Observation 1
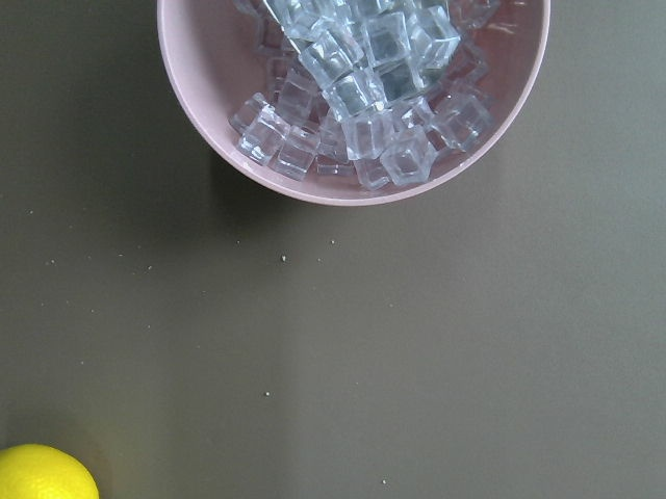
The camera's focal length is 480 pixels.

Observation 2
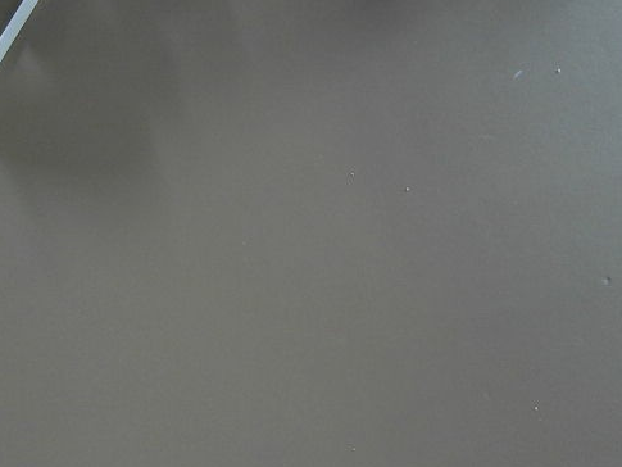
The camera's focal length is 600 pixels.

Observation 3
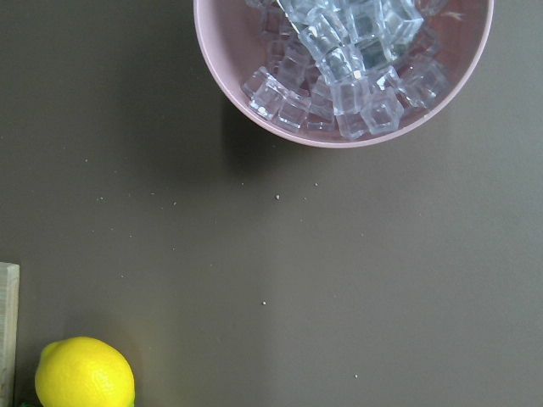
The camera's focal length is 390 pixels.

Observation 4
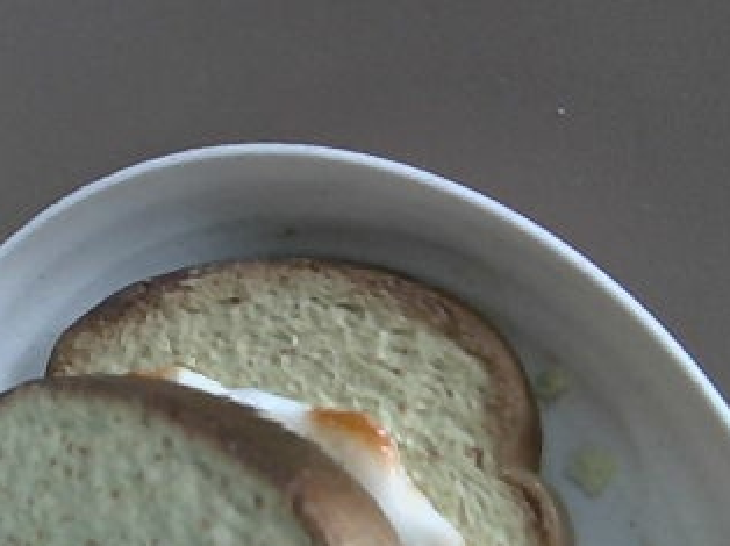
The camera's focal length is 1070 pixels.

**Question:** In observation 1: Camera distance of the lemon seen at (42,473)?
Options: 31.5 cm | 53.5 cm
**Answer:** 31.5 cm

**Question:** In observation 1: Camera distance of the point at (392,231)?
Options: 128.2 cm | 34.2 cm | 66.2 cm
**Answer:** 34.2 cm

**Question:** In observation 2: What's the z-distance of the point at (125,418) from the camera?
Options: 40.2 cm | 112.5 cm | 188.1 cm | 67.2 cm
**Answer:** 40.2 cm

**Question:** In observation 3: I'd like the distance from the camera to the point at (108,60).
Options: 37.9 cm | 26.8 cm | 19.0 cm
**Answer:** 37.9 cm

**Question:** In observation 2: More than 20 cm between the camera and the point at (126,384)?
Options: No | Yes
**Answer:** Yes

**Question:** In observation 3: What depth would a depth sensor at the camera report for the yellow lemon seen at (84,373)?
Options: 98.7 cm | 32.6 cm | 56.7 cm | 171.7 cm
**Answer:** 32.6 cm

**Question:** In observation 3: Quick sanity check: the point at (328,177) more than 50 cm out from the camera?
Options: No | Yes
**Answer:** No

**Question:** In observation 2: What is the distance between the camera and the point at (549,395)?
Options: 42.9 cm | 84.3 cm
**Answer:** 42.9 cm

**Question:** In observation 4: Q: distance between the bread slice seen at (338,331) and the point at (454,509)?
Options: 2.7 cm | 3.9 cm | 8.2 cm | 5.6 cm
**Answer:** 3.9 cm

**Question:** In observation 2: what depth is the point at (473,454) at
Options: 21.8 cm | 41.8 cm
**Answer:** 41.8 cm

